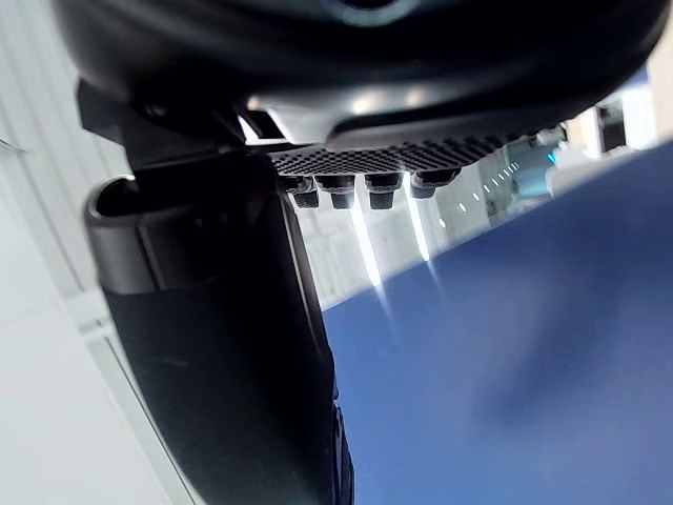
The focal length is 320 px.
<question>Under 8 centimetres from the camera, the spot at pixel (626, 469)?</question>
<answer>no</answer>
<question>Do you think the spot at pixel (197, 359) or the spot at pixel (535, 372) is closer to the camera?</question>
<answer>The spot at pixel (197, 359) is closest.</answer>
<question>Straight-line distance, the spot at pixel (626, 469) to the spot at pixel (534, 337)? Give it in cm. No need to be exact.</question>
<answer>They're about 8 centimetres apart.</answer>
<question>How far does the spot at pixel (534, 337) lie from the point of view of this shot? Give it in cm. No need to be exact.</question>
<answer>About 21 centimetres.</answer>
<question>Distance between the spot at pixel (635, 423) and the spot at pixel (253, 153) please
Give it in cm. No need to be exact.</question>
<answer>22 centimetres</answer>
<question>Find the distance between the spot at pixel (288, 221) and the camera. Give it in cm. No need to be exact.</question>
<answer>That's 6 centimetres.</answer>
<question>What's the z-distance of the spot at pixel (635, 423) from the camera? Give it in cm. No need to be exact.</question>
<answer>Its depth is about 16 centimetres.</answer>
<question>need distance the spot at pixel (197, 359) to the spot at pixel (535, 372)
Give it in cm. No need to be exact.</question>
<answer>That's roughly 21 centimetres.</answer>
